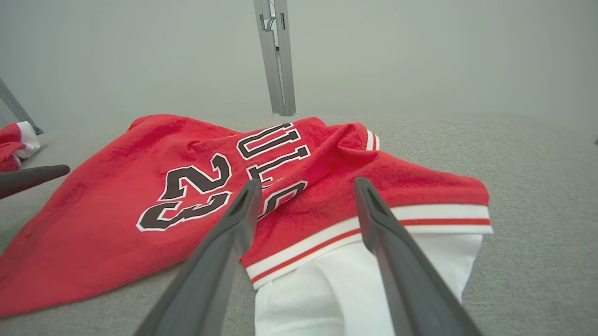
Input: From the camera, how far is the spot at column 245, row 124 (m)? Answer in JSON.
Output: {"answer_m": 0.390}
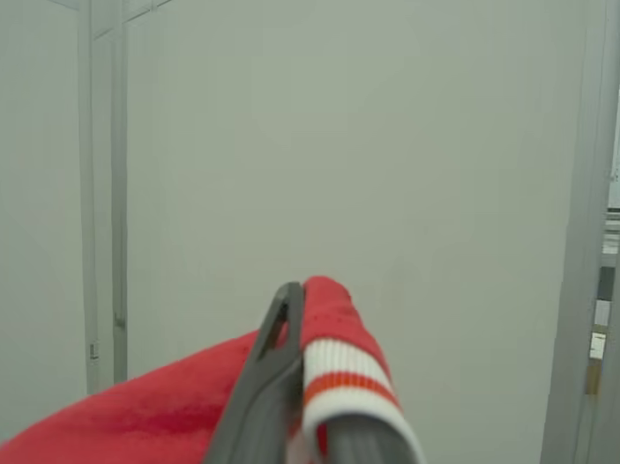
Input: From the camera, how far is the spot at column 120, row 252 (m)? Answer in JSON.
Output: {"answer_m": 0.895}
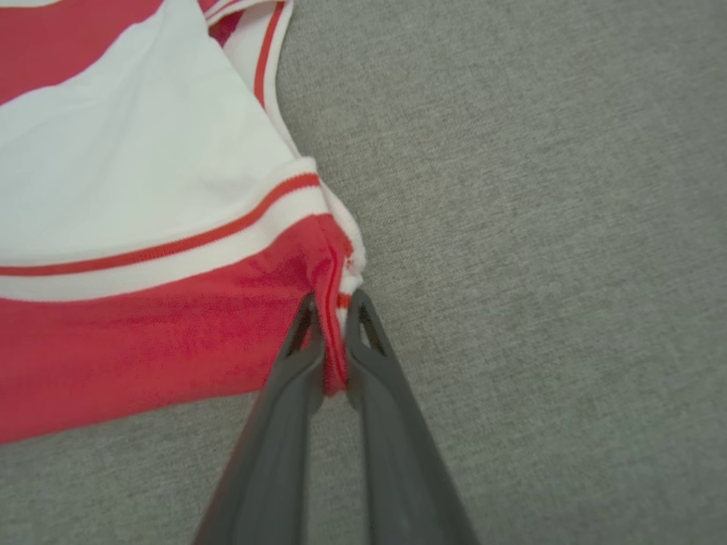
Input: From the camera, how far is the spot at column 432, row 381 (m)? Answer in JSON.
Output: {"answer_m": 0.115}
